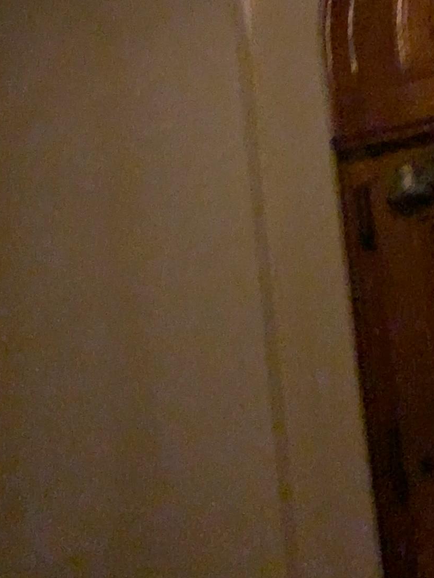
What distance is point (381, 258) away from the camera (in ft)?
11.7

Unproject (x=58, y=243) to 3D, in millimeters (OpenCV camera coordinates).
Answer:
(-739, -217, 3948)

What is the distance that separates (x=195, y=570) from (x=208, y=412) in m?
0.64

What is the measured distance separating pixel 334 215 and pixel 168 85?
38.4 inches

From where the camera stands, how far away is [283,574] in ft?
11.4

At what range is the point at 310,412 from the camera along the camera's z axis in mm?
3586

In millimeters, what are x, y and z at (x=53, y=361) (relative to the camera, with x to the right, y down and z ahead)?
(-741, 327, 3908)

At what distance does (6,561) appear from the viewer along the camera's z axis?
3887 mm

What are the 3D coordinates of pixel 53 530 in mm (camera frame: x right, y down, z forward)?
(-715, 1062, 3836)

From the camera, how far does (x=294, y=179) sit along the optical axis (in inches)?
145

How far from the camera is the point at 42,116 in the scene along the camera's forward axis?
4041 millimetres

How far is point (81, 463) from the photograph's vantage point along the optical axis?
12.5ft

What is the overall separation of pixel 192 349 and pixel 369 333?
30.2 inches

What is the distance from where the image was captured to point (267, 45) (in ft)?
12.5

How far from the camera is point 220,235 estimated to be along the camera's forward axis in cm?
367
